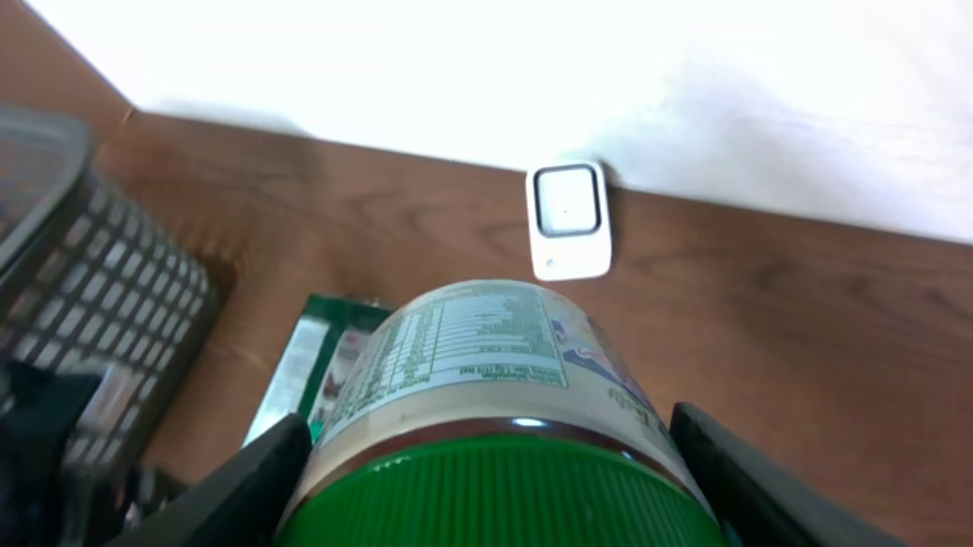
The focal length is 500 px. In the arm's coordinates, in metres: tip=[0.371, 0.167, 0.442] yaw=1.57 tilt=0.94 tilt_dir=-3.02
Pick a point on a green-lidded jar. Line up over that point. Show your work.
Green-lidded jar: at (494, 445)
Spot straight below the gripper: (480, 452)
Offset right in the picture ≈ 0.008 m
Offset up in the picture ≈ -0.004 m
Picture right, in the arm's axes = (cos(yaw), sin(yaw)) = (cos(1.57), sin(1.57)) = (0.001, 1.000)
Picture up, in the arm's axes = (-sin(yaw), cos(yaw)) = (-1.000, 0.001)
Move = offset right · picture right + offset up · picture up = 0.008 · (0.001, 1.000) + (-0.004) · (-1.000, 0.001) = (0.004, 0.008) m
Target = tip + move = (0.371, 0.167) + (0.004, 0.008) = (0.375, 0.175) m
Length of the move = √(0.004² + 0.008²) = 0.009 m
Lined up to begin with (within 0.02 m)? 0.009 < 0.02, so yes
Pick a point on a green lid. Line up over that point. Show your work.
Green lid: at (481, 491)
Spot straight below the gripper: (480, 452)
Offset right in the picture ≈ 0.006 m
Offset up in the picture ≈ -0.010 m
Picture right, in the arm's axes = (cos(yaw), sin(yaw)) = (cos(1.57), sin(1.57)) = (0.001, 1.000)
Picture up, in the arm's axes = (-sin(yaw), cos(yaw)) = (-1.000, 0.001)
Move = offset right · picture right + offset up · picture up = 0.006 · (0.001, 1.000) + (-0.010) · (-1.000, 0.001) = (0.010, 0.006) m
Target = tip + move = (0.371, 0.167) + (0.010, 0.006) = (0.381, 0.173) m
Length of the move = √(0.010² + 0.006²) = 0.012 m
Lined up to begin with (within 0.02 m)? 0.012 < 0.02, so yes
